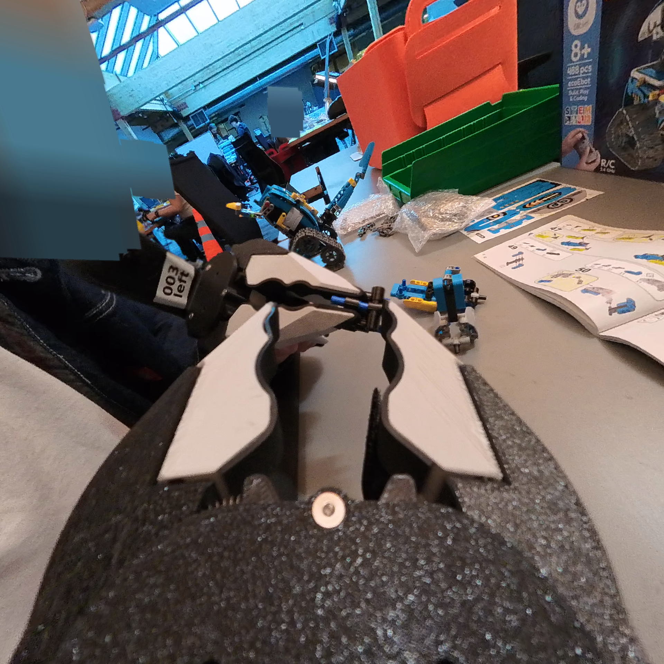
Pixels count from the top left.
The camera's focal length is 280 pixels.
Along the camera's viewing axis, the spot at x=132, y=581 is 1.7 in out.
The front-to-back separation from the spot at x=171, y=457 back to the spot at x=44, y=480 is 4.8 in.
Measured from the camera, the farther of the spot at x=322, y=156 and the spot at x=653, y=101 is the spot at x=322, y=156.
The camera sees the spot at x=175, y=659 at a depth of 1.4 in.
From the lens, the spot at x=616, y=563 is about 5.5 in away.
Between the spot at x=175, y=659 and the spot at x=132, y=581, the distance is 0.5 in.
A straight line from the spot at x=322, y=156 to the spot at x=616, y=563 would be 131.9 in long.
The real-world distance between the spot at x=171, y=457 and the spot at x=653, y=101 is approximately 21.7 in.
